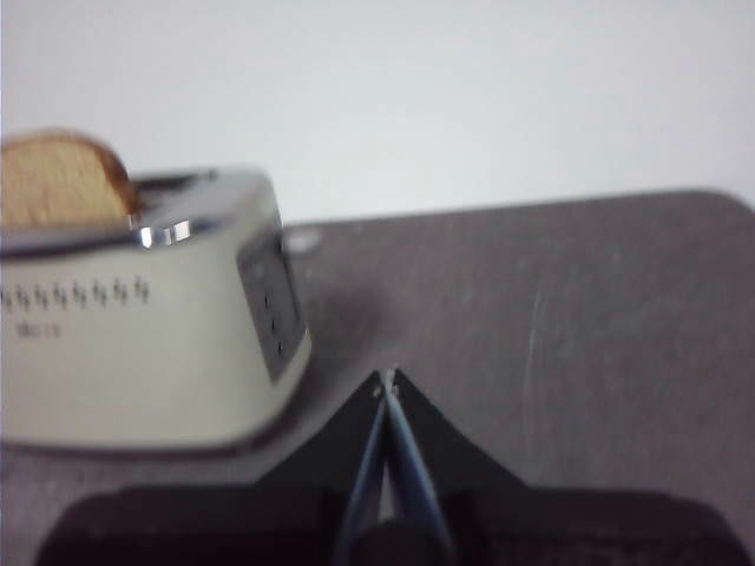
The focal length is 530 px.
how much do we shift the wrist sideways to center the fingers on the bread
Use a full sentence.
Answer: With respect to the gripper tips, the lateral displacement of the bread is 21.3 cm left.
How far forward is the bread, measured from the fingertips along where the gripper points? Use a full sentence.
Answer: The approach depth from the fingertips to the bread is about 24.8 cm.
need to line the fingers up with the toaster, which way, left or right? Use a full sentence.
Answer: With the gripper as reference, the toaster sits to the left.
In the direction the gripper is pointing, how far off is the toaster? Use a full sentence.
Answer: Measured along the approach axis, the fingertips are short of the toaster by 19.1 cm.
